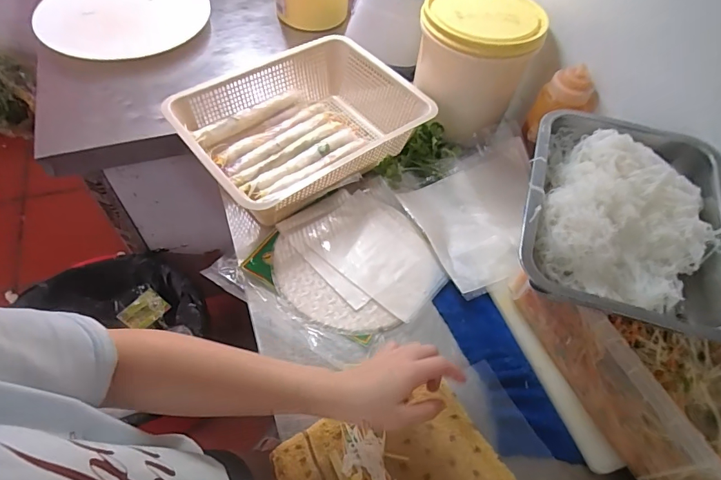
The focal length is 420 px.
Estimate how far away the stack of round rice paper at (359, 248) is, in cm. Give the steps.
Endpoints: (288, 302), (418, 229)
Real size ≈ 20.7 cm
Apparent size = sqrt((418 - 288)^2 + (302 - 229)^2) = 149 px
Depth = focal length * real size / apparent size = 420 * 20.7 / 149 = 58.3 cm
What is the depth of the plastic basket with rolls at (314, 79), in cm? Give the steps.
Endpoints: (208, 172), (390, 68)
Real size ≈ 32.4 cm
Apparent size = sqrt((390 - 208)^2 + (172 - 68)^2) = 210 px
Depth = focal length * real size / apparent size = 420 * 32.4 / 210 = 64.8 cm
